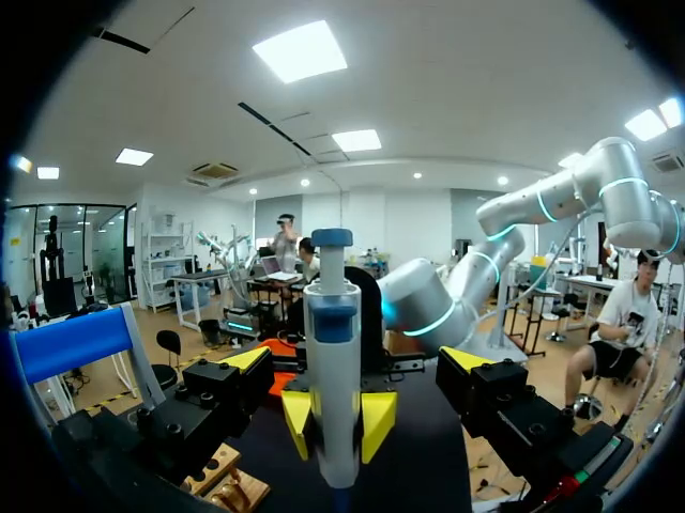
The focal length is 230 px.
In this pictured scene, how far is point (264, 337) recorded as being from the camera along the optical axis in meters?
2.468

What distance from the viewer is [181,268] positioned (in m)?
3.803

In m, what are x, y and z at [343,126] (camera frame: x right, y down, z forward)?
(-0.124, -1.762, 2.459)

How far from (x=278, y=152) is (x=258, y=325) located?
2.564 meters

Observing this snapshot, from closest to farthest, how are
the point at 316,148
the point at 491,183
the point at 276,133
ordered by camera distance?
the point at 276,133
the point at 316,148
the point at 491,183

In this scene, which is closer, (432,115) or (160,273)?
(432,115)

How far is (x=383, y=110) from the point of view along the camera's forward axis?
208.1cm

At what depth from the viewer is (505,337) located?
211.9 centimetres

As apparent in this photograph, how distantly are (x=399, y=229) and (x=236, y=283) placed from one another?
3786 millimetres

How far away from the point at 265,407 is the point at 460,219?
5432 mm

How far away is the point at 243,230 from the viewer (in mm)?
5862

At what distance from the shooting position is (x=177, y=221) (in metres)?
3.709

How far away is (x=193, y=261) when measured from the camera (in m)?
4.044

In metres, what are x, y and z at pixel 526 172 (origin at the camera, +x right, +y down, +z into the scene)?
(3.164, -1.729, 2.992)

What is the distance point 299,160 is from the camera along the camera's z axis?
356.6cm

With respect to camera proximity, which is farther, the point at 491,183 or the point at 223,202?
the point at 223,202

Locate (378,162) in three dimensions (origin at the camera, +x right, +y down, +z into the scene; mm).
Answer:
(429, -1758, 3541)

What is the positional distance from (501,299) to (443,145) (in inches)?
92.15

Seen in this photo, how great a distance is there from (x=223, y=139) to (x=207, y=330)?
2.453 meters

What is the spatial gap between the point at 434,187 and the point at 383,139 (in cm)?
257.4

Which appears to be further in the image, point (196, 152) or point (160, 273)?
point (160, 273)

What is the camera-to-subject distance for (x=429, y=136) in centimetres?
261.4

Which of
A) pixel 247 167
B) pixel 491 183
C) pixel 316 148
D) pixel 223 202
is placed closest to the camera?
pixel 316 148
